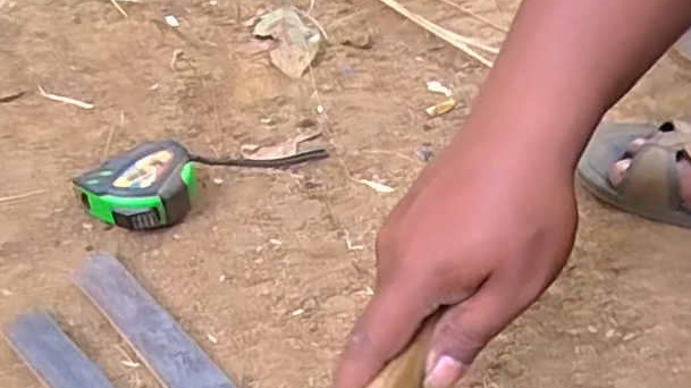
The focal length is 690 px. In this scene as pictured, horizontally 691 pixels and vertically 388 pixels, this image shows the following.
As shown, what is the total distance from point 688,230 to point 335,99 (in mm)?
329

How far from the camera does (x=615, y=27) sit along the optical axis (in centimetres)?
31.9

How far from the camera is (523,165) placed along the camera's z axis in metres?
0.31

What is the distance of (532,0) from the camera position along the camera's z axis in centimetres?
35.0

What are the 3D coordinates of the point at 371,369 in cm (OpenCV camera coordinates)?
(1.1, 7.6, 29.9)

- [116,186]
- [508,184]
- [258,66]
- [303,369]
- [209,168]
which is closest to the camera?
[508,184]

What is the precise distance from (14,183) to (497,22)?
51.4 centimetres

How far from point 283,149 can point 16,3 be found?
371 millimetres

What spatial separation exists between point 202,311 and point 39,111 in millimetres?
273

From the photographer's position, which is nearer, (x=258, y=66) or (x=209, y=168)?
(x=209, y=168)

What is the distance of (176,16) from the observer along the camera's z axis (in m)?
0.74

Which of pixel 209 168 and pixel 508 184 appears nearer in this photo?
pixel 508 184

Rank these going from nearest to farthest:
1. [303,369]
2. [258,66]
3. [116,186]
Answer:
[303,369], [116,186], [258,66]

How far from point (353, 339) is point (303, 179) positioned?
305 mm

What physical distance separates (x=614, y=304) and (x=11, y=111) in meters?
0.54

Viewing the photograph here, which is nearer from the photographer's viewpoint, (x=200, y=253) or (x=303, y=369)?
(x=303, y=369)

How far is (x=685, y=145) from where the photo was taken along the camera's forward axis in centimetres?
57.1

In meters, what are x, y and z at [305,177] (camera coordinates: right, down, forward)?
(-0.034, -0.014, 0.596)

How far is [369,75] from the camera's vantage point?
694mm

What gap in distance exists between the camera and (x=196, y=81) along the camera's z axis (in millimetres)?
670

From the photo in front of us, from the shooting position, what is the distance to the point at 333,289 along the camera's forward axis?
20.04 inches

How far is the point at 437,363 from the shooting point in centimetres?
31.3

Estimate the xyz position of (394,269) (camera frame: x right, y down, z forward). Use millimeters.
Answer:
(21, 33, 301)
